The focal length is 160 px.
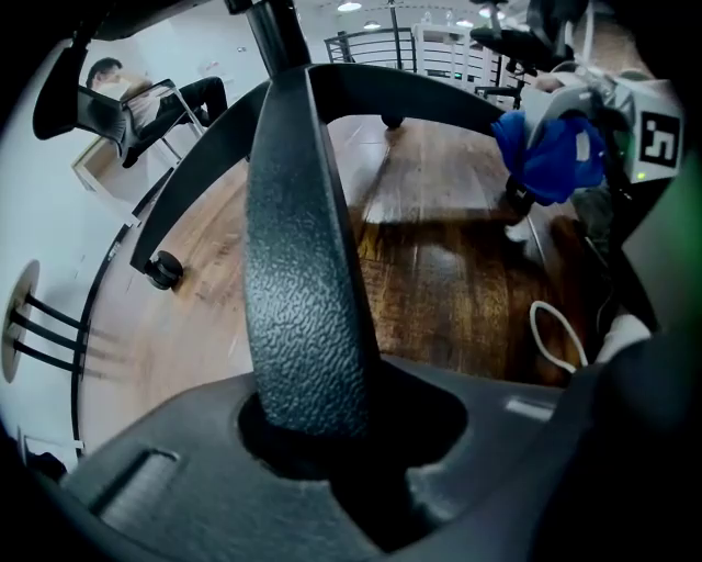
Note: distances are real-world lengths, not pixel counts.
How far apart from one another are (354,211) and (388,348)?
0.160 meters

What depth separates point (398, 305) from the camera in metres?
0.142

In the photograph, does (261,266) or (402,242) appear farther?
(402,242)

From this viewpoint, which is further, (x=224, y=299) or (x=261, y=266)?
(x=224, y=299)

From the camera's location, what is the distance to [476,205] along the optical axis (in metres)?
0.176

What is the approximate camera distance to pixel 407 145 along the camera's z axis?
265 mm

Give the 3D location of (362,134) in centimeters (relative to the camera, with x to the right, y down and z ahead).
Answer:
(3.0, -33.5, 31.8)

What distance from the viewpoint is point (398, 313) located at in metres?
0.139

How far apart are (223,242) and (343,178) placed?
22.0 cm

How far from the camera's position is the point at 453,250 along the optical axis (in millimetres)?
155

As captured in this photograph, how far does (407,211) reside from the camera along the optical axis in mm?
186

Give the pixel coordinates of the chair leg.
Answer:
(303, 254)

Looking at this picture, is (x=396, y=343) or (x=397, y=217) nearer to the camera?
(x=396, y=343)

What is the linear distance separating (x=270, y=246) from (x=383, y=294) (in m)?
0.108

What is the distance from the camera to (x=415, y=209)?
0.186 metres

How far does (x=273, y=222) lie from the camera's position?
69mm

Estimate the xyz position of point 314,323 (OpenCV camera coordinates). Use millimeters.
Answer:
(-14, 18, 61)

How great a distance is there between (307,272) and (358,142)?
1.222ft
